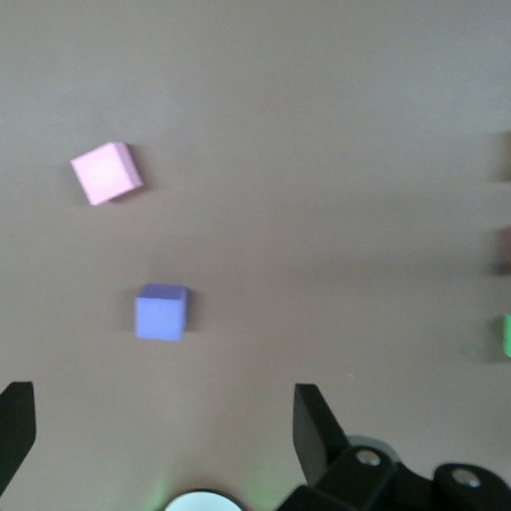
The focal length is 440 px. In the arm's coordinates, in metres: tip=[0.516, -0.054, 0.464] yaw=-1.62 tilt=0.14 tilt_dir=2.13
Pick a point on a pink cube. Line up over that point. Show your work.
Pink cube: at (105, 170)
Spot straight below the gripper: (221, 231)
Error right in the image: about -0.147 m
Error up in the image: about 0.088 m
Image right, in the arm's axes = (cos(yaw), sin(yaw)) = (cos(-1.62), sin(-1.62)) = (-0.049, -0.999)
Image up, in the arm's axes = (-sin(yaw), cos(yaw)) = (0.999, -0.049)
Move = error right * image right + error up * image up = -0.147 * (-0.049, -0.999) + 0.088 * (0.999, -0.049) = (0.095, 0.143) m
Target = tip + move = (0.516, -0.054) + (0.095, 0.143) = (0.611, 0.089) m
Length of the move = sqrt(0.095^2 + 0.143^2) = 0.172 m
Lined up before moving (within 0.02 m)? 0.172 >= 0.02, so no
